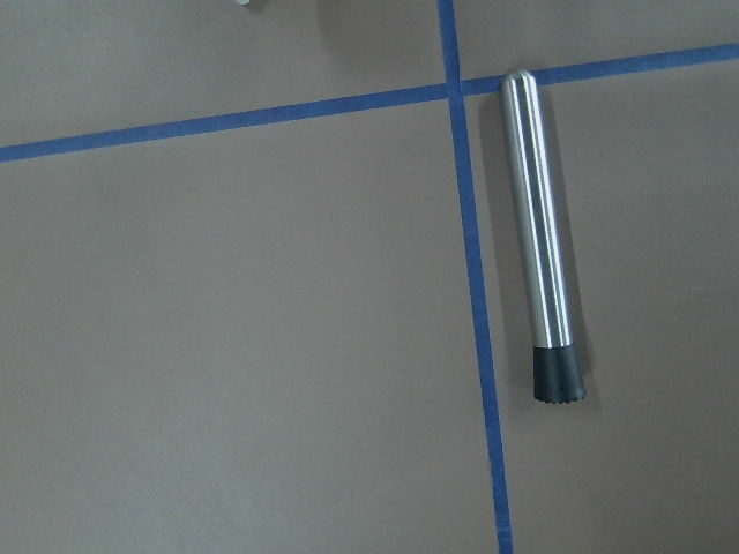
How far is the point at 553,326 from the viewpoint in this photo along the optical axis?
0.344 meters

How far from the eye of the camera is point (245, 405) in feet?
1.235

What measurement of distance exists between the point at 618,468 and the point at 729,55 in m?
0.277

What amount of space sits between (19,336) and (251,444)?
18.3 cm

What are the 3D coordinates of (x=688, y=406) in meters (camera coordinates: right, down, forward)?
(0.213, 0.085, 0.358)

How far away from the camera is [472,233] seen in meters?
0.356

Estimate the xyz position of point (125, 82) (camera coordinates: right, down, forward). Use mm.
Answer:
(-164, -133, 359)

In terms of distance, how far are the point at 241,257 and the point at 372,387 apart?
126 mm

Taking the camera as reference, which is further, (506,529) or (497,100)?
(506,529)

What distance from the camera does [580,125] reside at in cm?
34.6

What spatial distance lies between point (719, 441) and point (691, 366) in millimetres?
56

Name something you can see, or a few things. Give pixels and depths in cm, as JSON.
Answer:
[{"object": "steel muddler", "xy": [542, 242], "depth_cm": 34.3}]

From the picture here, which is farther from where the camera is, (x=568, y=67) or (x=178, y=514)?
(x=178, y=514)

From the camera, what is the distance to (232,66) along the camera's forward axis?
354 millimetres

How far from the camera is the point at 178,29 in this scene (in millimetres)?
354

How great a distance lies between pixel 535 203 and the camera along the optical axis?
0.342 meters

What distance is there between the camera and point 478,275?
358mm
